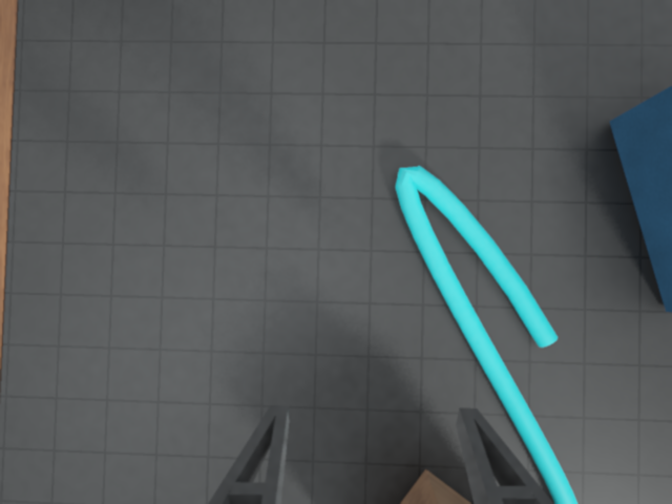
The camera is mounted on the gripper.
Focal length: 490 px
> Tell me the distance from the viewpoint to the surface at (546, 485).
~5.9 inches
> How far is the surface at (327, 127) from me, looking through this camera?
~6.1 inches
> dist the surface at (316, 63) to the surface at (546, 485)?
~5.9 inches
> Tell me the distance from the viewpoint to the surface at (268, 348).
~6.1 inches
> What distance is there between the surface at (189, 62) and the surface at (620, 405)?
~6.8 inches
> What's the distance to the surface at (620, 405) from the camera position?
~5.9 inches
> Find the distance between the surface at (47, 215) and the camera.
~6.2 inches
